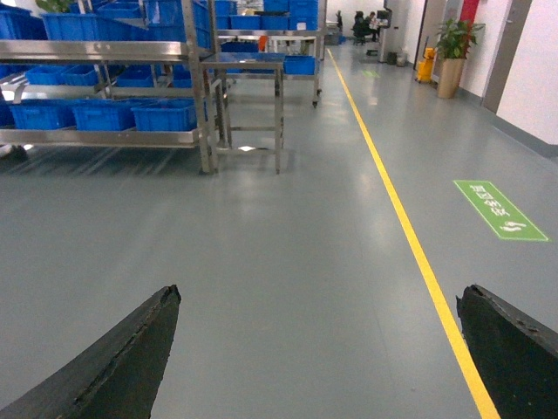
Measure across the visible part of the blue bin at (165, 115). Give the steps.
Actual size ≈ 40.3 cm
Edge pixels: (134, 115), (195, 115)
Size in pixels = 195 − 134 = 61 px
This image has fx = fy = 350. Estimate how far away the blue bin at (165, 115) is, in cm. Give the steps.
Depth = focal length × actual size / size in pixels = 350 × 40.3 / 61 = 231.2 cm
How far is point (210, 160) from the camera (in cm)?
262.4
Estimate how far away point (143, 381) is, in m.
0.080
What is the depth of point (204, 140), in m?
2.513
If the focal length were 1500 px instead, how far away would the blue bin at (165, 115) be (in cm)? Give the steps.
Depth = focal length × actual size / size in pixels = 1500 × 40.3 / 61 = 991.0 cm
